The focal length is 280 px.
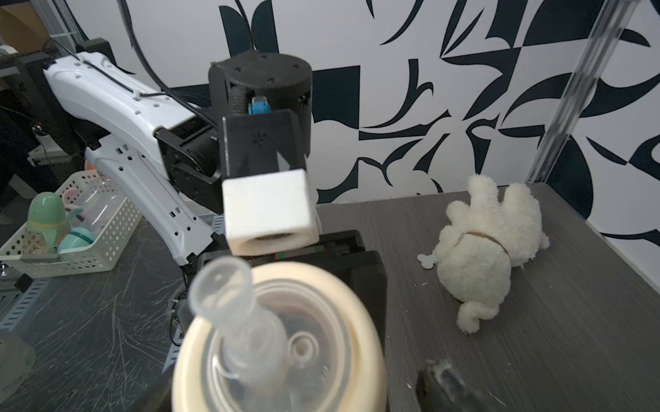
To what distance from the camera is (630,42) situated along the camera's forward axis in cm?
55.4

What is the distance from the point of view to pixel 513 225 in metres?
0.505

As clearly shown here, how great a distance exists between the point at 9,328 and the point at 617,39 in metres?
1.279

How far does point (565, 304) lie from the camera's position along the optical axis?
0.494 meters

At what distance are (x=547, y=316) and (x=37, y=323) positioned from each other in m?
0.926

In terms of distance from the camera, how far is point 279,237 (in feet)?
0.327

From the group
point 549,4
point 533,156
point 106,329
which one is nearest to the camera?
point 106,329

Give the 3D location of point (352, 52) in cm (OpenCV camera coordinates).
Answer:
(4.4, -29.3, 58.5)

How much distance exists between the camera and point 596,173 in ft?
2.059

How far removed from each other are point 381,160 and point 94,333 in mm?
702

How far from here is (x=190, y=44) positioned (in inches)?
21.68

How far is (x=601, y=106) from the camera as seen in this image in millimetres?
611

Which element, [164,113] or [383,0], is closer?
[164,113]

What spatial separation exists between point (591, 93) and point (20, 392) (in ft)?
3.890

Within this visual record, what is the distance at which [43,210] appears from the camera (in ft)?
1.826

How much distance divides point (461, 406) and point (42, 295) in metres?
0.814

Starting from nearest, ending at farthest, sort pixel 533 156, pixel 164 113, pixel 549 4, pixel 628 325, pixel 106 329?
pixel 164 113 → pixel 628 325 → pixel 106 329 → pixel 549 4 → pixel 533 156

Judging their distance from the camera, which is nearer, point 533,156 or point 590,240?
point 590,240

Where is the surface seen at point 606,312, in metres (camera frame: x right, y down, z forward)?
(0.449, 0.162, 0.480)

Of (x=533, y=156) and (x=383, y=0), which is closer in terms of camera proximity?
(x=383, y=0)

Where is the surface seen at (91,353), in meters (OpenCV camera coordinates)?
(-0.416, 0.239, 0.463)

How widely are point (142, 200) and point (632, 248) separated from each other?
86.4cm

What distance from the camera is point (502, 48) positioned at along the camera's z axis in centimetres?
60.4
